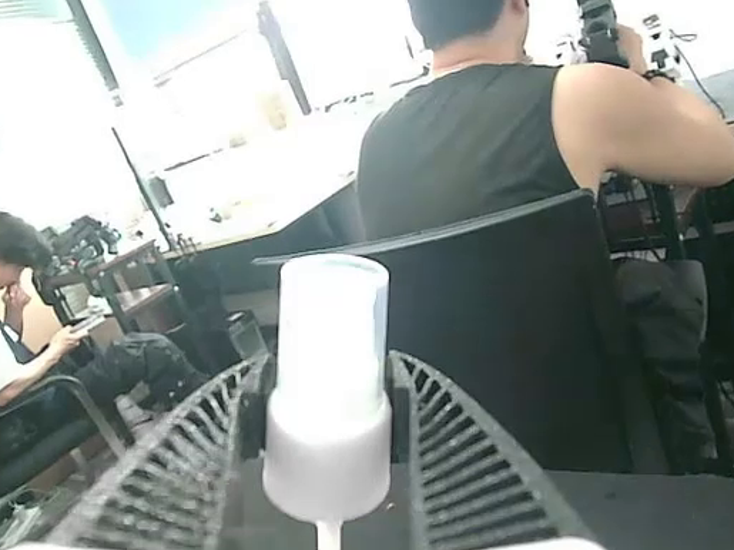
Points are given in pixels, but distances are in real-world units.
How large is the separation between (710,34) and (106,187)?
7.955 ft

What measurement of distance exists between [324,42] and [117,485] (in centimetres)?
239.9

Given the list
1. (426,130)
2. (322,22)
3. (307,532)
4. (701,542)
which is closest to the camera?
(701,542)

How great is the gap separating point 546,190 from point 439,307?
0.191 meters

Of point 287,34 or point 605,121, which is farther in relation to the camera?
point 287,34

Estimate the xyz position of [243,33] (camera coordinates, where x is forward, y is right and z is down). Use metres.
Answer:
(2.452, -0.476, -0.928)

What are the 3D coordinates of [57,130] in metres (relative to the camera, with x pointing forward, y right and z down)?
(2.770, -1.340, -0.627)

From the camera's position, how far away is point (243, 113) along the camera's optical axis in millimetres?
2621

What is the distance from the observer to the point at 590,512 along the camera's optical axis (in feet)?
1.559

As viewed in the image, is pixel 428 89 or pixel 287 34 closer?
pixel 428 89

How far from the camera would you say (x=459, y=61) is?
816mm

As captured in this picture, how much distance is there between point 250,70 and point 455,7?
1.894 m

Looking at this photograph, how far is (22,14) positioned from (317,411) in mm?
3133

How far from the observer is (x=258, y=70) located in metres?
2.507

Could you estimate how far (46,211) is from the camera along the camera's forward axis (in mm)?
2743

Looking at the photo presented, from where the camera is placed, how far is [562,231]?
59.3cm

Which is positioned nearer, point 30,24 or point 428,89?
point 428,89

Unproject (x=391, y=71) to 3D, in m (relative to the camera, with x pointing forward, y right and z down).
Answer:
(2.260, 0.085, -0.717)

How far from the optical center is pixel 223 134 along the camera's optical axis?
8.950 feet

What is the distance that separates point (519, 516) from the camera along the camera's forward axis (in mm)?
87

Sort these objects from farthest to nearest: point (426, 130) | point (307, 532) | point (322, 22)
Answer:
point (322, 22) → point (426, 130) → point (307, 532)

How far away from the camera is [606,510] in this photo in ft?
1.547
